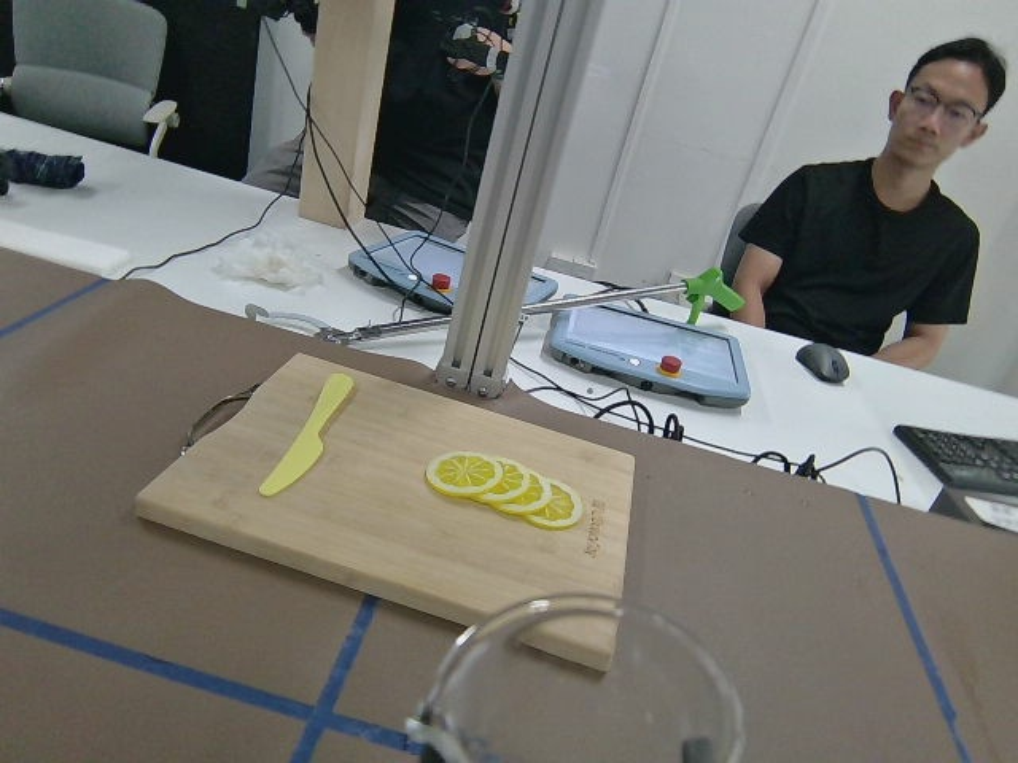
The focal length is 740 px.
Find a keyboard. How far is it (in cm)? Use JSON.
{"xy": [966, 461], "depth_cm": 103.7}
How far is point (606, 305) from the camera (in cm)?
122.7
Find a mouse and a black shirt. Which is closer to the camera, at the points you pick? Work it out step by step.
Mouse: pixel (824, 361), depth ~ 124.1 cm
Black shirt: pixel (864, 263), depth ~ 164.1 cm
Comparison: 124.1 < 164.1
Closer to the camera: mouse
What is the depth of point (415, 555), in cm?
49.6
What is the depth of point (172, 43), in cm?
232.3
